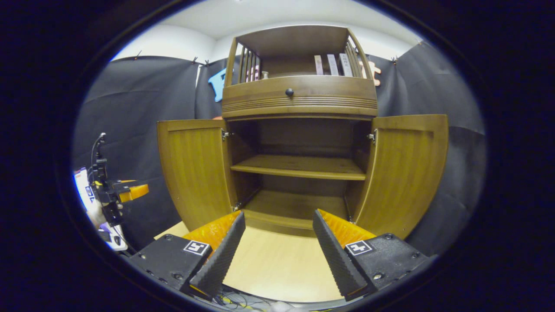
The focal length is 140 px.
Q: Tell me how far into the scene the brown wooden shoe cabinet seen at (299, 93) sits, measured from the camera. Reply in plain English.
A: The distance from the camera to the brown wooden shoe cabinet seen at (299, 93) is 39.6 cm.
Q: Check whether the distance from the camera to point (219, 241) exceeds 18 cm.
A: no
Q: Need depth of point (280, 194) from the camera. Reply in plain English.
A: The depth of point (280, 194) is 88.3 cm.
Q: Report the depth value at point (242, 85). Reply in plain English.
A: The depth of point (242, 85) is 43.9 cm.
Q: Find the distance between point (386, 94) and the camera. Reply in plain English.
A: Point (386, 94) lies at roughly 70.8 cm from the camera.
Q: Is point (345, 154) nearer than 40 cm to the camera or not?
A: no
